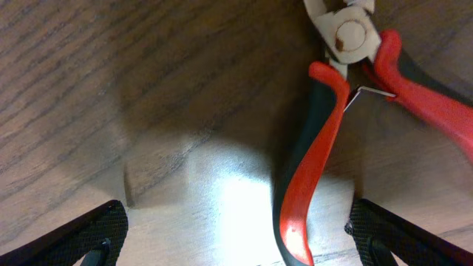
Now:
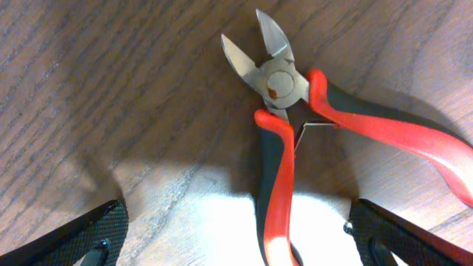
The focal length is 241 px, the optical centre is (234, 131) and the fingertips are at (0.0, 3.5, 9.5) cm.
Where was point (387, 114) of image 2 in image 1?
[452, 94]
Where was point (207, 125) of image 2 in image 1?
[254, 68]
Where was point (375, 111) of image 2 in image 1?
[441, 88]
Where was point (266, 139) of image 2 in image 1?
[316, 94]
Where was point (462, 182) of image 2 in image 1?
out of view
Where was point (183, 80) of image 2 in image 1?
[243, 13]
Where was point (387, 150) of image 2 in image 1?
[432, 140]
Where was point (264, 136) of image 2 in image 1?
[315, 90]
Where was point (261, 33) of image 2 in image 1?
out of view
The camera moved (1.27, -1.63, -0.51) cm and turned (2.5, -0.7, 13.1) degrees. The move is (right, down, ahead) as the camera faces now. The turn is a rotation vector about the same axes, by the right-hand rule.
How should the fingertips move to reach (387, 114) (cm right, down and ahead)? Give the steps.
Same point in image 1: (452, 94)
Lens distortion: small
With the camera's turn undone = (452, 94) rotated by (-2.5, 0.7, -13.1) degrees = (442, 56)
Parallax in y = 56 - 114 = -58 px
Pixels from centre = 56 - 131 = -75 px
Depth = (focal length × move down - pixels from centre × move ahead) / parallax = (241 × (-1.63) - (-75) × (-0.51)) / (-58) = (-392.83 - 38.25) / (-58) = -431.08 / (-58) = 7.4 cm
Right of the camera = (x - centre x) × depth / focal length = (387 - 234) × 7.4 / 241 = 4.7 cm
Down from the camera = (y - centre y) × depth / focal length = (114 - 131) × 7.4 / 241 = -0.5 cm
Offset = (right, down, depth) - fingertips = (4.7, -0.5, 7.4) - (0.0, 3.5, 9.5) = (4.7, -4.0, -2.1) cm
If I closed now, would that point be between the fingertips? no
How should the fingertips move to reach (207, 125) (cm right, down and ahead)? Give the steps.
Same point in image 1: (254, 68)
Lens distortion: small
With the camera's turn undone = (254, 68) rotated by (-2.5, 0.7, -13.1) degrees = (243, 76)
Parallax in y = 76 - 125 = -49 px
Pixels from centre = 76 - 131 = -55 px
Depth = (focal length × move down - pixels from centre × move ahead) / parallax = (241 × (-1.63) - (-55) × (-0.51)) / (-49) = (-392.83 - 28.05) / (-49) = -420.88 / (-49) = 8.6 cm
Right of the camera = (x - centre x) × depth / focal length = (207 - 234) × 8.6 / 241 = -1.0 cm
Down from the camera = (y - centre y) × depth / focal length = (125 - 131) × 8.6 / 241 = -0.2 cm
Offset = (right, down, depth) - fingertips = (-1.0, -0.2, 8.6) - (0.0, 3.5, 9.5) = (-1.0, -3.7, -0.9) cm
If I closed now, would that point be between the fingertips? no
